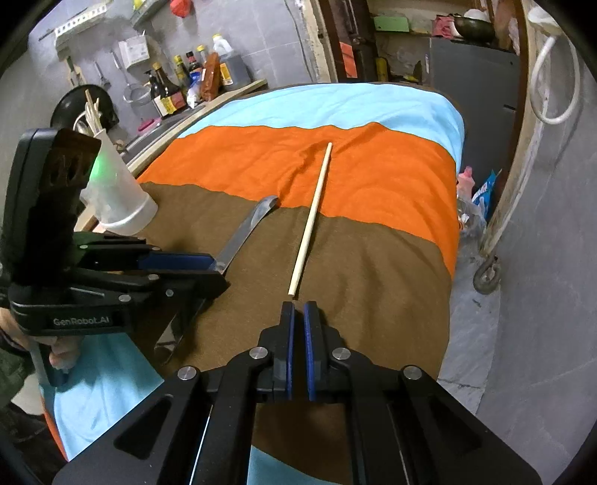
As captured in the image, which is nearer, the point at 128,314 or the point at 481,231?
the point at 128,314

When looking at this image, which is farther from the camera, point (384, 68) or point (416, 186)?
point (384, 68)

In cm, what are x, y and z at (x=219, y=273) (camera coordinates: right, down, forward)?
(-5.1, 1.6, 14.6)

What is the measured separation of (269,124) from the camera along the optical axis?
31.9cm

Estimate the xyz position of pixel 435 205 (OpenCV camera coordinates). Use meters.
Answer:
(0.113, -0.036, 0.159)

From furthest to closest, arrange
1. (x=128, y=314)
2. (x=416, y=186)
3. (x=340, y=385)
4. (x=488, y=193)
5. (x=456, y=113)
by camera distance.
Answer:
(x=488, y=193)
(x=456, y=113)
(x=416, y=186)
(x=128, y=314)
(x=340, y=385)

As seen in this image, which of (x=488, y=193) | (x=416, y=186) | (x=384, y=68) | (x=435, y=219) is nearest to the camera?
(x=435, y=219)

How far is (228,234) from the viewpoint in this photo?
0.595 ft

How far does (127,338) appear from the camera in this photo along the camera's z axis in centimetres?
13.2

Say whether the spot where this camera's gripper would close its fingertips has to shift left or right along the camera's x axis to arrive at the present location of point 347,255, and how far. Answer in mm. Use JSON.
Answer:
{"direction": "right", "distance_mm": 32}

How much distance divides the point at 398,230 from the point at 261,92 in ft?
1.532

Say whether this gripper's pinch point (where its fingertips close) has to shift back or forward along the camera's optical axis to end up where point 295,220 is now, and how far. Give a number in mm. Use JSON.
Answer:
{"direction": "forward", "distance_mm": 47}

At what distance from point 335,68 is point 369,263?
79.2cm

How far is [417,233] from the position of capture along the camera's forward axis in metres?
0.144

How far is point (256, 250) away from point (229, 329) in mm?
60

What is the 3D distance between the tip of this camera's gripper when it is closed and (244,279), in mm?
44

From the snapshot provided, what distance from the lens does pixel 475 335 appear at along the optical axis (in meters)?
0.641

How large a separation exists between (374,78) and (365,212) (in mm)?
1525

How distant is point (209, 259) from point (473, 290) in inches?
40.20

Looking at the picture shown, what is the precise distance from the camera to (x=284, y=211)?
0.185 metres

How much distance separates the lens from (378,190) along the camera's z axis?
17.7cm

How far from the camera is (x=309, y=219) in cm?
16.9

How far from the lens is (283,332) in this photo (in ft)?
0.306

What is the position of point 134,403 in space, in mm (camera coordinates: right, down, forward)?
(-113, 108, 102)

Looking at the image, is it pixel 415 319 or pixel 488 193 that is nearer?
pixel 415 319

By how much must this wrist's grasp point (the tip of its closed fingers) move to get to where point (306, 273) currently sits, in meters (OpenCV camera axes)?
(0.006, -0.021, 0.014)

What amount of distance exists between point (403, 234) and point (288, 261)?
3.19 inches
